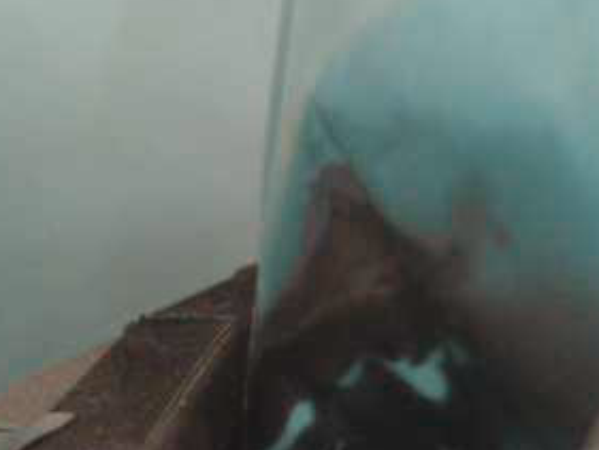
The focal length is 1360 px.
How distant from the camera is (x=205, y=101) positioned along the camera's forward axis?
0.595ft

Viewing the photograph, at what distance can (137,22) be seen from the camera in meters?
0.188

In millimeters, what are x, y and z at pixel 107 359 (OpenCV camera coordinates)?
(-17, 12, 120)

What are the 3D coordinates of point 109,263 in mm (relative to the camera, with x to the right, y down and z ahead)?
(-23, 5, 168)

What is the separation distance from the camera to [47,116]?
0.590 feet

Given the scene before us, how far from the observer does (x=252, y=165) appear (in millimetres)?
175

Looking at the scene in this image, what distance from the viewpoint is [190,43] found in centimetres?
18.6

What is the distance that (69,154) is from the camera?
177 mm

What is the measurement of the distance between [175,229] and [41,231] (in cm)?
1.7

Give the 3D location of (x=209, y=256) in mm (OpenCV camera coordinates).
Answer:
(-11, 4, 169)

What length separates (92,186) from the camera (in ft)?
0.571

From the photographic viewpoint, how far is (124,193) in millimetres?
174

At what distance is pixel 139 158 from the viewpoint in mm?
176
